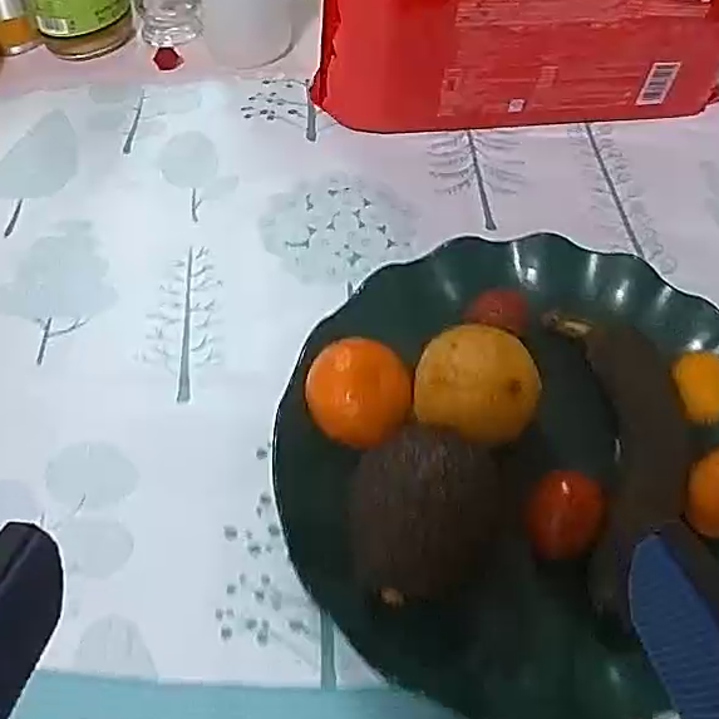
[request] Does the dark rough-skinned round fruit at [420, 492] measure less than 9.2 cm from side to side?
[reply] yes
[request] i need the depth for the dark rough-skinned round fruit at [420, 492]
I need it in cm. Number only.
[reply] 27.1
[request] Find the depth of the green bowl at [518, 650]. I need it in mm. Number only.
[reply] 284
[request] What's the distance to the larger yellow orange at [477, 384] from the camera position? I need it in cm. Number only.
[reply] 30.7
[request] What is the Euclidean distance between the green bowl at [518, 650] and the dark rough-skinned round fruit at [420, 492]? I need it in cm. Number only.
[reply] 8.3
